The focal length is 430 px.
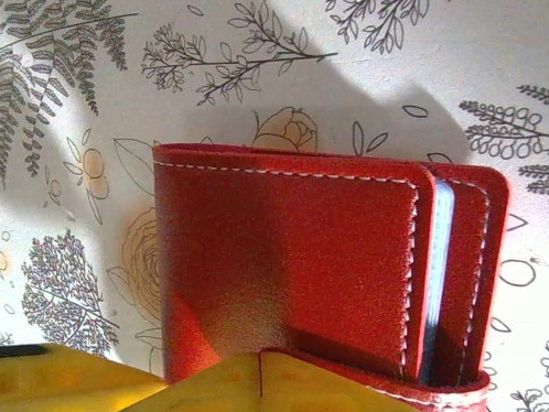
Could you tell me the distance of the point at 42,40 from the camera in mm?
146

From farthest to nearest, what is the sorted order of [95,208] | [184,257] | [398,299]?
[95,208] → [184,257] → [398,299]

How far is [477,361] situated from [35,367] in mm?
104

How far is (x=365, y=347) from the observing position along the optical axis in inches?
3.30

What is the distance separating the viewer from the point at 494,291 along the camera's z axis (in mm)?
83

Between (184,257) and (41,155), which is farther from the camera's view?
(41,155)

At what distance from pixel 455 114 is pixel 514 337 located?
47 millimetres

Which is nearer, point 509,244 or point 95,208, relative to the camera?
point 509,244

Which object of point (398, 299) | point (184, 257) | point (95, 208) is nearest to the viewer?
point (398, 299)

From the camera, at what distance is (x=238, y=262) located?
3.70 inches

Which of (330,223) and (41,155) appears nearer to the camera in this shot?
(330,223)

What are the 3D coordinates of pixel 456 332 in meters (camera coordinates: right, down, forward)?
(0.036, 0.025, 0.085)

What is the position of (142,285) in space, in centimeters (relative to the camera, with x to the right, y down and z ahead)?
(-4.4, 2.7, 14.0)

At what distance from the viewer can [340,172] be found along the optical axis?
0.080 metres

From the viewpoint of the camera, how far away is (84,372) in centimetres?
10.8

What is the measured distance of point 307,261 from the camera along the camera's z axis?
8.6 cm

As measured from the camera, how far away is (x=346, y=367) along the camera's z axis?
0.086 meters

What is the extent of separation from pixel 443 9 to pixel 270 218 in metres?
0.053

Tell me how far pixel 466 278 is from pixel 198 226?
0.185 feet

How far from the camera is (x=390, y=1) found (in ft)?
0.296

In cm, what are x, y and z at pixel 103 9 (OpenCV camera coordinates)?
(-5.3, -6.0, 13.0)

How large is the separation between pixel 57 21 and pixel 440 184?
0.435 feet

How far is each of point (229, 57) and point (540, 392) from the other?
10.3 centimetres
